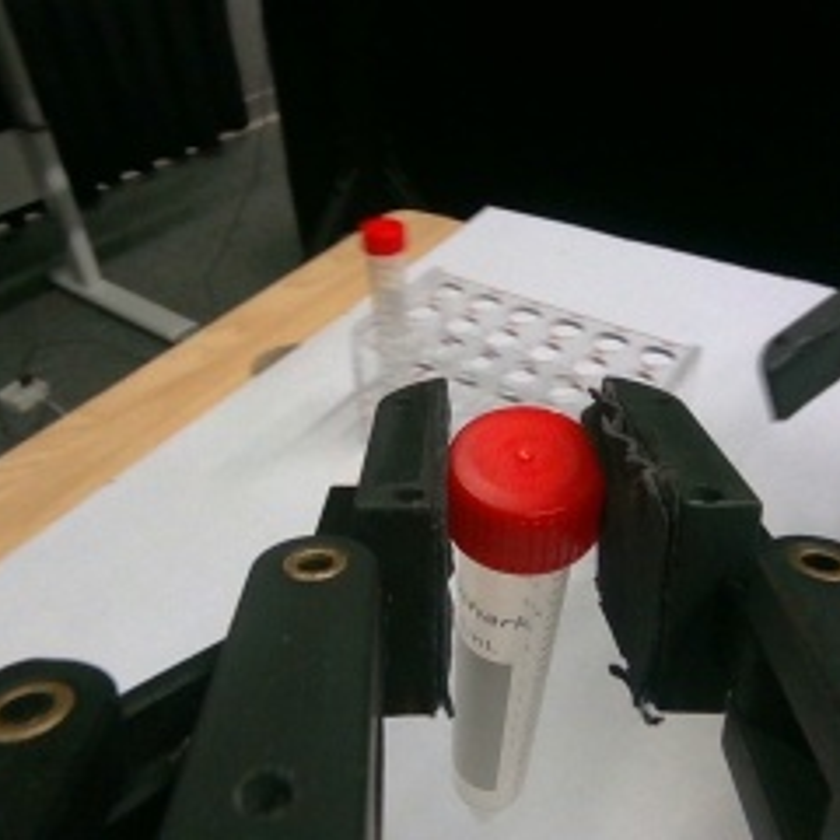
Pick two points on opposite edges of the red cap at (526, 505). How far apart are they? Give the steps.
Actual size ~ 2.1 cm
Edge pixels: (526, 407), (526, 572)
Size in pixels = 572 - 407 = 165 px
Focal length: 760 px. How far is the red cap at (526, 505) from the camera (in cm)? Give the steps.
Depth = focal length * actual size / size in pixels = 760 * 2.1 / 165 = 9.7 cm
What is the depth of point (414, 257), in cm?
63.1
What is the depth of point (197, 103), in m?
2.333
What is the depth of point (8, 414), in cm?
141.2
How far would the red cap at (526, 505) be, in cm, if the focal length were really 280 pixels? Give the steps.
Depth = focal length * actual size / size in pixels = 280 * 2.1 / 165 = 3.6 cm
